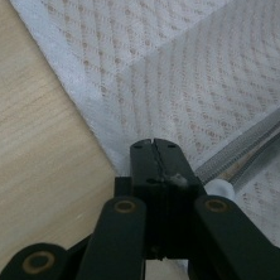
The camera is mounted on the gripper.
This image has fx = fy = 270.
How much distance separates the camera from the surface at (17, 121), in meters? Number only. 0.109
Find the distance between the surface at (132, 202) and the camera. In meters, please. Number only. 0.067
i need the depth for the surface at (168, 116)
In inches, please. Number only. 4.9
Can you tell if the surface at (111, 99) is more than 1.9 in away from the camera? Yes
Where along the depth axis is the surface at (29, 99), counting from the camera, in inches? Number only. 4.4
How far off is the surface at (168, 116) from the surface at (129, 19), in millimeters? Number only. 47
